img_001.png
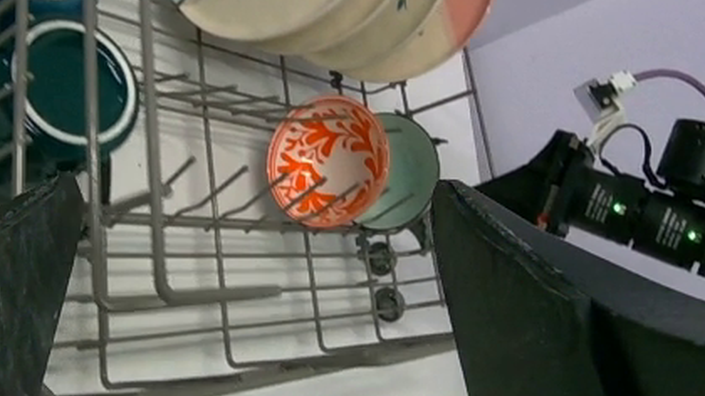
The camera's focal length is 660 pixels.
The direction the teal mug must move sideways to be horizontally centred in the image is right.
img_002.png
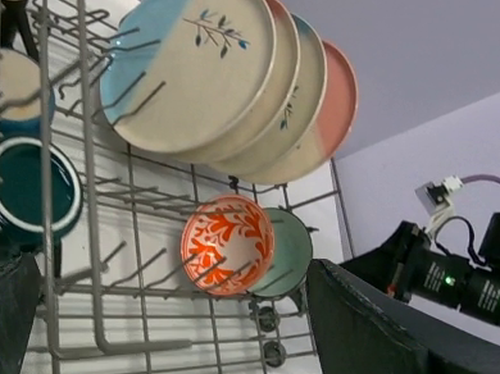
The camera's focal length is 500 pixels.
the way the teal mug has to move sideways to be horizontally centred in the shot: right.
